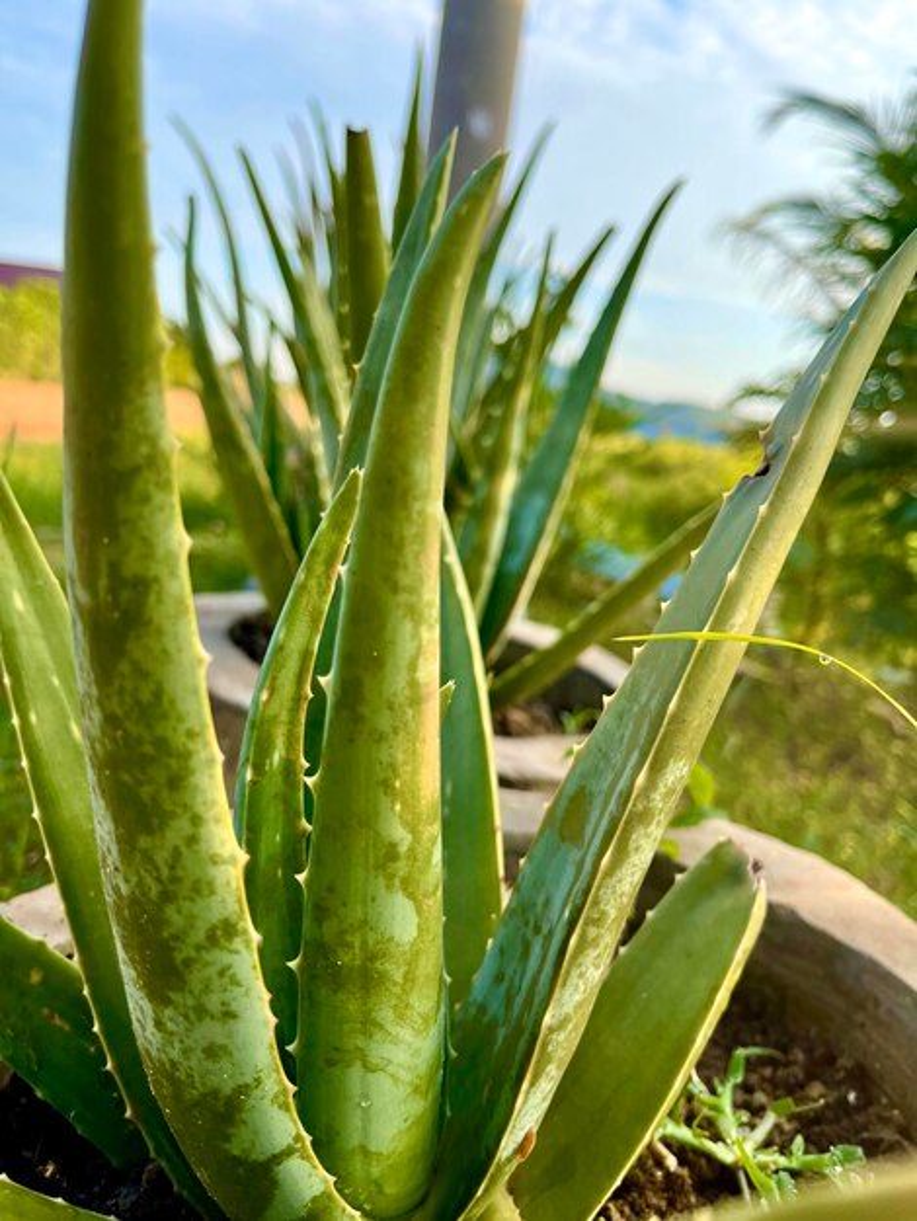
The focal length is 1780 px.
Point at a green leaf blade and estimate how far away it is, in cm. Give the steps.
Pixel: (283, 761)
Opposite edges: (279, 1046), (354, 472)
Size in the image = √((354 − 279)² + (1046 − 472)²) = 579 px
Physical size ≈ 24.6 cm
Distance = focal length × physical size ÷ size in the image = 1780 × 24.6 ÷ 579 = 75.6 cm
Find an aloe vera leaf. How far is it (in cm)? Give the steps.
Pixel: (391, 775)
Opposite edges: (359, 1204), (477, 174)
Size in the image = √((477 − 359)² + (1204 − 174)²) = 1037 px
Physical size ≈ 41.1 cm
Distance = focal length × physical size ÷ size in the image = 1780 × 41.1 ÷ 1037 = 70.5 cm
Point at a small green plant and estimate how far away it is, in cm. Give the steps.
Pixel: (750, 1134)
Opposite edges: (679, 1099), (836, 1177)
Size in the image = √((836 − 679)² + (1177 − 1099)²) = 175 px
Physical size ≈ 8.8 cm
Distance = focal length × physical size ÷ size in the image = 1780 × 8.8 ÷ 175 = 89.5 cm
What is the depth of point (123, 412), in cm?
62.0
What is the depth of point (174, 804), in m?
0.661
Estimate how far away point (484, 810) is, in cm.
84.6
